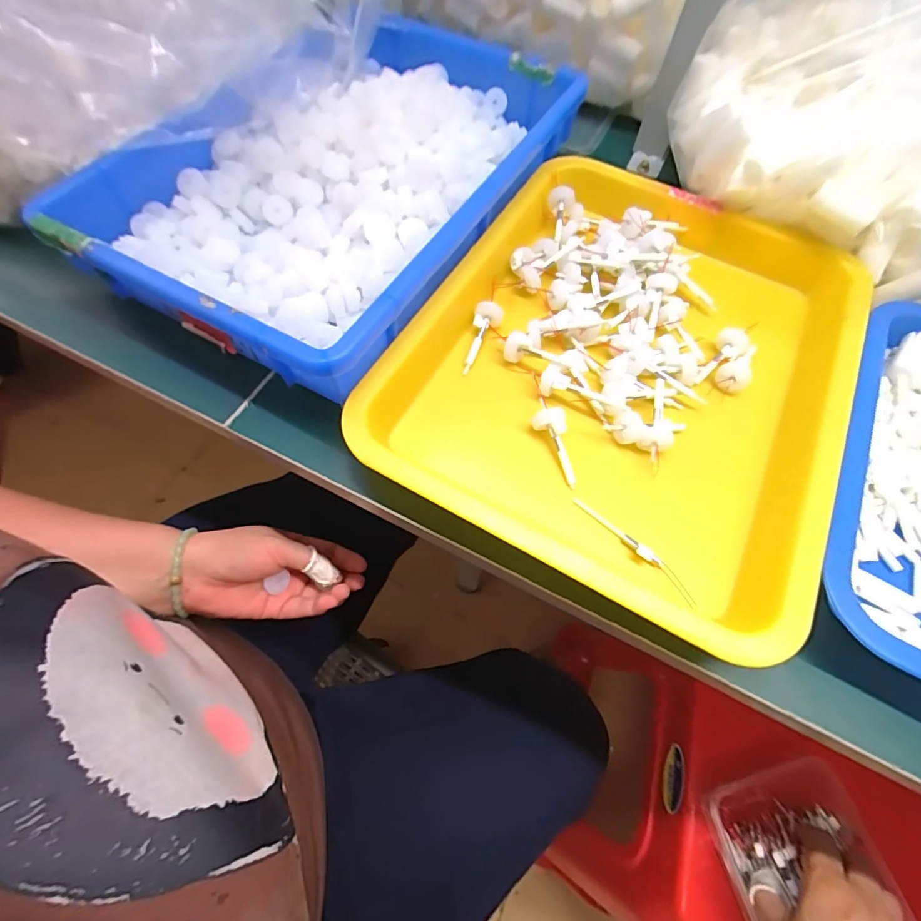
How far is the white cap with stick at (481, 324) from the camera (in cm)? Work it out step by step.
Opposite edges: (481, 301), (466, 373)
True size ≈ 5.2 cm
Size in pixels = sqrt((481 - 466)^2 + (373 - 301)^2) = 74 px
Focal length ≈ 450 px
Distance = focal length * true size / size in pixels = 450 * 5.2 / 74 = 31.6 cm
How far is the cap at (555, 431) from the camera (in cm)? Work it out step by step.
Opposite edges: (556, 406), (569, 488)
True size ≈ 5.2 cm
Size in pixels = sqrt((569 - 556)^2 + (488 - 406)^2) = 83 px
Distance = focal length * true size / size in pixels = 450 * 5.2 / 83 = 28.2 cm
